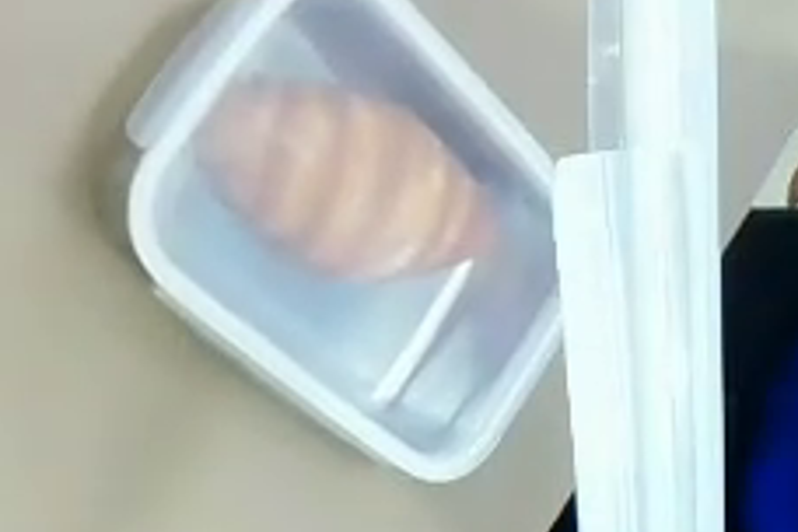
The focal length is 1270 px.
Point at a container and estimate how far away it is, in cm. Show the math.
Position in the image: (341, 204)
Edge pixels: (248, 365), (471, 68)
Size in pixels = √((471 - 248)² + (365 - 68)²) = 371 px
Physical size ≈ 13.6 cm
Distance from the camera = focal length × physical size / size in pixels = 1270 × 13.6 / 371 = 46.6 cm
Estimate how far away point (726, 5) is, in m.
0.626
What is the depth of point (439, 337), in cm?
53.5
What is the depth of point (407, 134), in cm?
47.2
